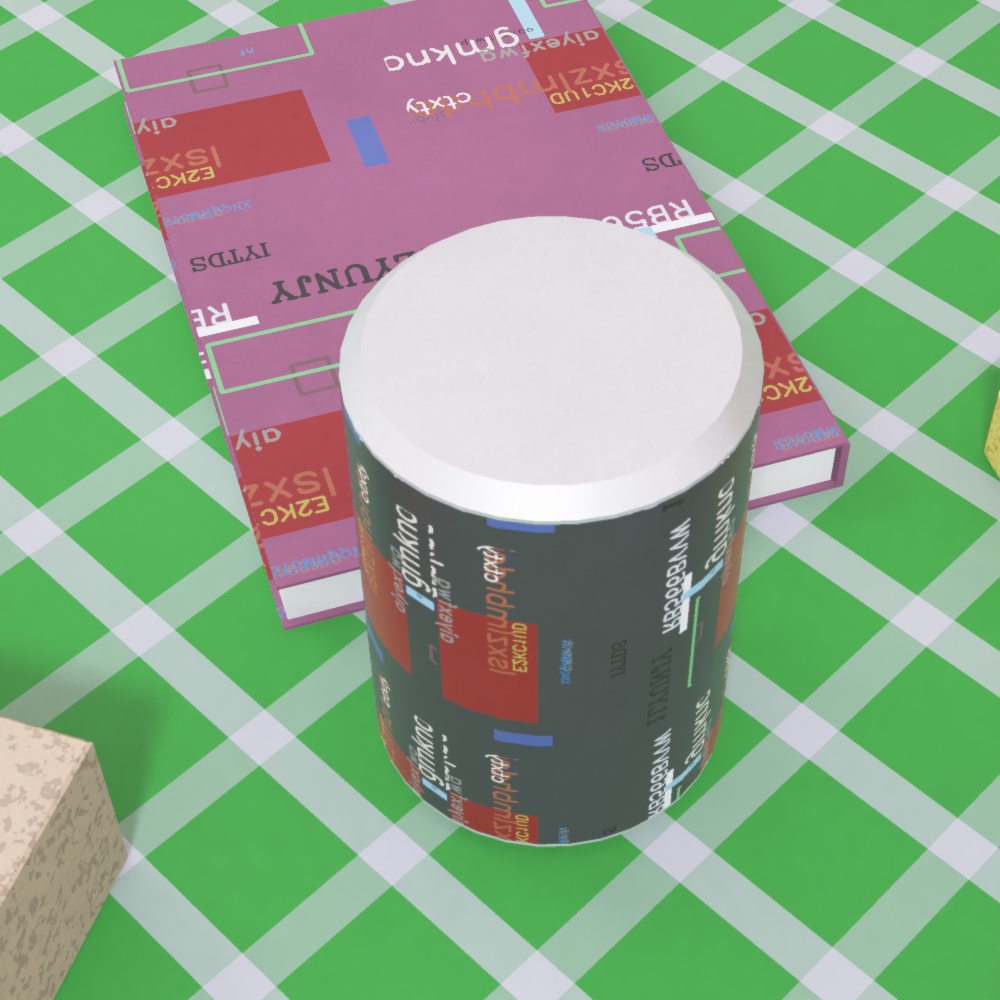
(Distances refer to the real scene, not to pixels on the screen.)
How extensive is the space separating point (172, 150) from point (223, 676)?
16.4cm

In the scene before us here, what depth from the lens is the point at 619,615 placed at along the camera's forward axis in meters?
0.338

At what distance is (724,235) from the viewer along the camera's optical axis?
1.624 feet

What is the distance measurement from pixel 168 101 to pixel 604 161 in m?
0.122

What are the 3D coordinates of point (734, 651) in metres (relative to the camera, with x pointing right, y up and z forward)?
(0.052, -0.033, 0.429)

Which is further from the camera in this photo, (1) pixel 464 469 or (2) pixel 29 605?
(2) pixel 29 605

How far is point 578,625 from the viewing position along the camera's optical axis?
0.337 metres

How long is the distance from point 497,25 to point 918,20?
12.8 centimetres

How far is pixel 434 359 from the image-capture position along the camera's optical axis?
33.5cm

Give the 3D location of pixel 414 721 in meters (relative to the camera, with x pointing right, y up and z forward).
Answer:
(-0.017, -0.043, 0.379)

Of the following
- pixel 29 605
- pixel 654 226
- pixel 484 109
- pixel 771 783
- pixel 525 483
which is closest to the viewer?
pixel 525 483

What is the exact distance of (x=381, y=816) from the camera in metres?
0.403

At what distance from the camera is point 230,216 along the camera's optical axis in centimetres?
50.3

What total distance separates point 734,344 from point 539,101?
0.214 meters

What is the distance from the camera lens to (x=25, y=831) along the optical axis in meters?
0.352

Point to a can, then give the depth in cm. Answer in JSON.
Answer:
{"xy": [550, 520], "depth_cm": 31.6}

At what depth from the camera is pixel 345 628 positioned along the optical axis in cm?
43.5

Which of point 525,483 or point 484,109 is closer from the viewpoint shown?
point 525,483
